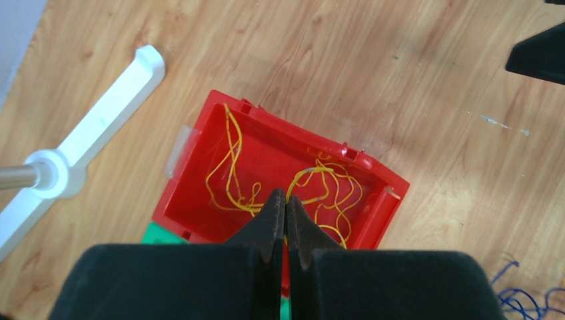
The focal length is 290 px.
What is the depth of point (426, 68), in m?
0.28
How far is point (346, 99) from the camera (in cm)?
28.9
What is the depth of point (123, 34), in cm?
33.9
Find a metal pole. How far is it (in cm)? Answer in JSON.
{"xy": [18, 176], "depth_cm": 28.1}
